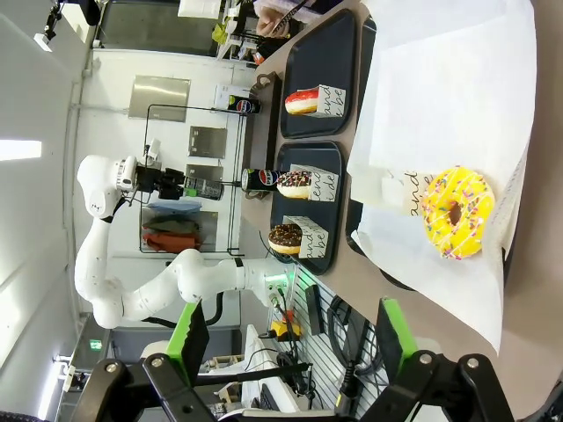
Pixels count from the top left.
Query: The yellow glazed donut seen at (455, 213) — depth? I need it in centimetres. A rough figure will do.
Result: 30 centimetres
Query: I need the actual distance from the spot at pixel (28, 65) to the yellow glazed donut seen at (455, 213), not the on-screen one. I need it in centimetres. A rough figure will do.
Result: 353 centimetres
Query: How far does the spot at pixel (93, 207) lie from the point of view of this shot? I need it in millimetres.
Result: 785 millimetres
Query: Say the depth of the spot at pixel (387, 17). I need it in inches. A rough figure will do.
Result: 16 inches
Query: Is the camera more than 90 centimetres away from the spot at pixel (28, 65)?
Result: Yep
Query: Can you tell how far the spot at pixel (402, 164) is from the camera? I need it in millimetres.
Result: 399 millimetres
